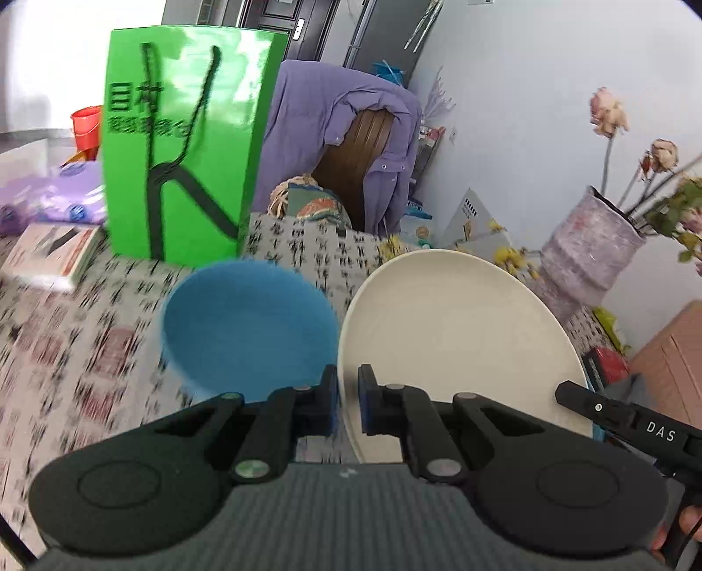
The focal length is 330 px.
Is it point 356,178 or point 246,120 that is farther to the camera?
point 356,178

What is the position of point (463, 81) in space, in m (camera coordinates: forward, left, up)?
(1.524, -0.654, 1.216)

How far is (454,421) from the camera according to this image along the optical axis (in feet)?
0.291

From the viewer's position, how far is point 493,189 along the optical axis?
1.222m

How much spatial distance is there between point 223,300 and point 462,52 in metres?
2.093

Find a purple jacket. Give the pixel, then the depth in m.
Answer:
[301,117], 0.826 m

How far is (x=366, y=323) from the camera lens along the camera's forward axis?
0.593 ft

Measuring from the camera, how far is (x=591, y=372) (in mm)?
439

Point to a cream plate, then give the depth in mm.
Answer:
[456, 338], 212 mm

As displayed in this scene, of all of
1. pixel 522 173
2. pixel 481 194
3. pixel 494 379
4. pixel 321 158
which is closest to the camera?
pixel 494 379

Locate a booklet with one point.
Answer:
(53, 255)

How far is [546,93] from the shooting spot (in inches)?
36.01

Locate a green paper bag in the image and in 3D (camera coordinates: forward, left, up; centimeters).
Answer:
[184,145], at (25.7, 15.5, 13.8)

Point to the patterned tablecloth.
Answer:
[66, 352]

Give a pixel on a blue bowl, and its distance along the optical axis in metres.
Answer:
(248, 325), 0.310 metres

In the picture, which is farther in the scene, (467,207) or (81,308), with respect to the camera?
(467,207)

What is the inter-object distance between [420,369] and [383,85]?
90.9 centimetres

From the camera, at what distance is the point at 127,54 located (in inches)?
7.24

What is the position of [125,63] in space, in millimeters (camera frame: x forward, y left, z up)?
(190, 205, 209)

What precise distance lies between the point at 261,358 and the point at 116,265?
0.221 meters

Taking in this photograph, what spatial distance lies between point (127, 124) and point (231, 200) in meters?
0.141

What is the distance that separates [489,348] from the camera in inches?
8.48

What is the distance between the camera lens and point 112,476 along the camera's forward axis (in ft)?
0.147
